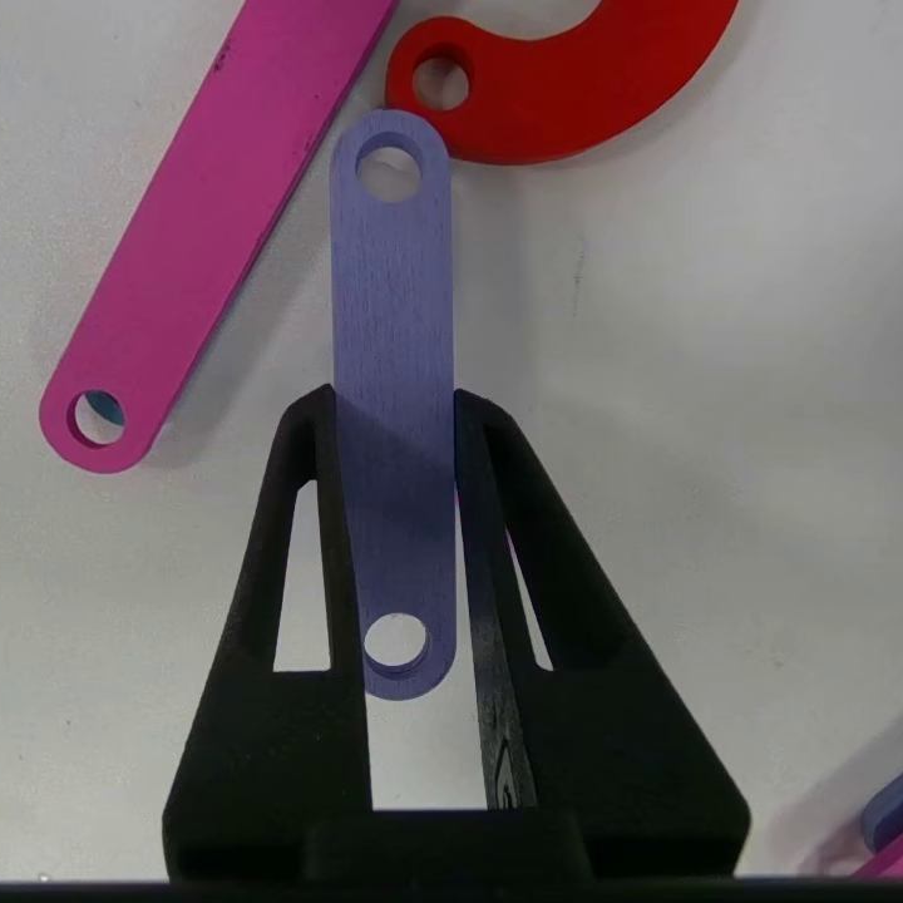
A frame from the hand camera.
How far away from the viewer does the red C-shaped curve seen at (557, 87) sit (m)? Around 0.13 metres.
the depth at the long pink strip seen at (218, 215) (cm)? Around 13 centimetres.
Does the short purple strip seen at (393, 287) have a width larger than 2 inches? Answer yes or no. No.
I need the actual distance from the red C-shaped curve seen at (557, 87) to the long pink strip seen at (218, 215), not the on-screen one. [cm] Around 6 centimetres.
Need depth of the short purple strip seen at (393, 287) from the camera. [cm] Around 12 centimetres.
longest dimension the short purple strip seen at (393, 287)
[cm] Around 9 centimetres.
